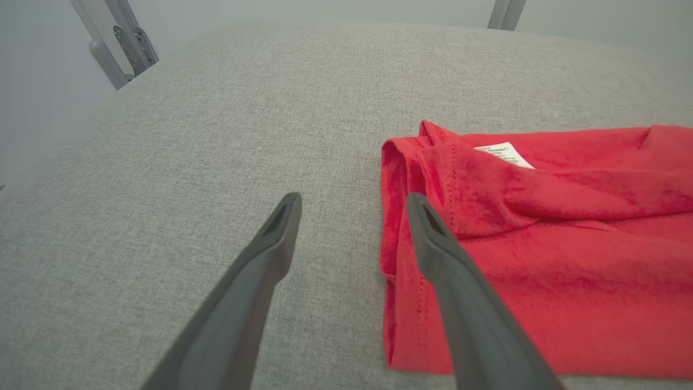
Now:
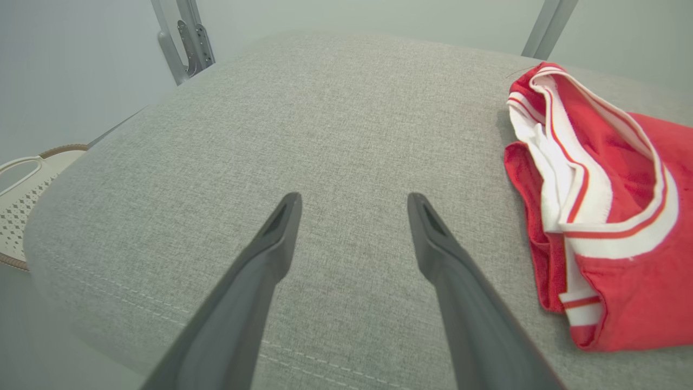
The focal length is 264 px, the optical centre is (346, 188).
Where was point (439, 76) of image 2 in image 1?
[394, 65]
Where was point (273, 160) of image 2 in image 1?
[186, 206]
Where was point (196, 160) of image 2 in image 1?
[91, 217]
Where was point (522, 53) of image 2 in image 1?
[488, 25]
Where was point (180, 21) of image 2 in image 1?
[115, 27]
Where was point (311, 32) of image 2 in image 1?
[249, 26]
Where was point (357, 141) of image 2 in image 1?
[295, 166]
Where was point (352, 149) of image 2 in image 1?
[288, 177]
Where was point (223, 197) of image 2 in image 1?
[122, 270]
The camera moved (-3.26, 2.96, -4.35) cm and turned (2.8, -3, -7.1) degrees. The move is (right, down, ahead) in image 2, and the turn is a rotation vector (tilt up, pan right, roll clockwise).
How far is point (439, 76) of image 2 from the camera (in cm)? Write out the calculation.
Match in image 1: (394, 65)
Lens distortion: small
Without the rotation = (394, 65) rotated by (-2.8, 3, 7.1) degrees = (421, 87)
Disparity in x = 421 - 439 = -18 px
Pixels from centre = 421 - 346 = 75 px
Depth = (focal length × move right - pixels from centre × move ahead) / disparity = (264 × (-3.26) - 75 × (-4.35)) / (-18) = (-860.64 - (-326.25)) / (-18) = -534.39 / (-18) = 29.7 cm
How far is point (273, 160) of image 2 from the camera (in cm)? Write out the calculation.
Match in image 1: (186, 206)
Lens distortion: small
Without the rotation = (186, 206) rotated by (-2.8, 3, 7.1) degrees = (202, 200)
Disparity in x = 202 - 273 = -71 px
Pixels from centre = 202 - 346 = -144 px
Depth = (focal length × move right - pixels from centre × move ahead) / disparity = (264 × (-3.26) - (-144) × (-4.35)) / (-71) = (-860.64 - 626.4) / (-71) = -1487.04 / (-71) = 20.9 cm
